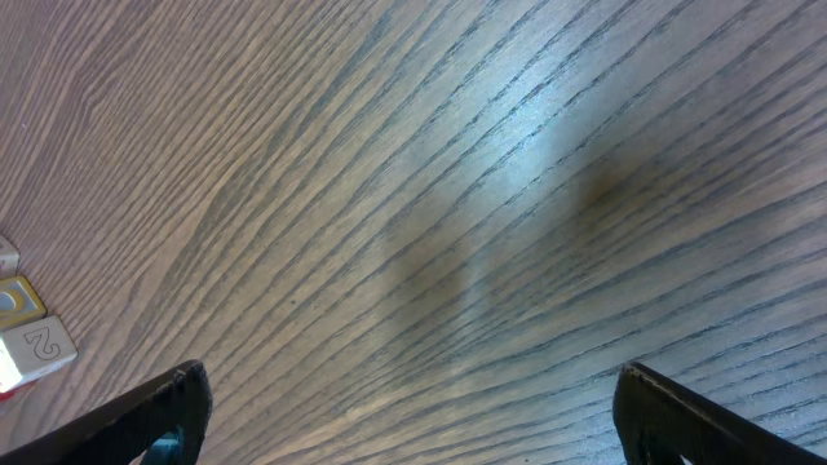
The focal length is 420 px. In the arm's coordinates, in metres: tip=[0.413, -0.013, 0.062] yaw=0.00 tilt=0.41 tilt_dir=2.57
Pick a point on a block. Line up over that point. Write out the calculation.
Block: pixel (35, 344)
Where the gripper would land: (473, 288)
Offset right in the image ≈ -0.260 m
Offset up in the image ≈ -0.066 m
Image right, in the arm's axes = (cos(yaw), sin(yaw)) = (cos(0.00), sin(0.00)) = (1.000, 0.000)
Image up, in the arm's axes = (-sin(yaw), cos(yaw)) = (0.000, 1.000)
Move = offset right * image right + offset up * image up = -0.260 * (1.000, 0.000) + (-0.066) * (0.000, 1.000) = (-0.260, -0.066) m
Goal = tip + move = (0.413, -0.013) + (-0.260, -0.066) = (0.153, -0.079) m
Length of the move = sqrt((-0.260)^2 + (-0.066)^2) = 0.268 m
Lined up to begin with (within 0.02 m)? 0.268 >= 0.02, so no
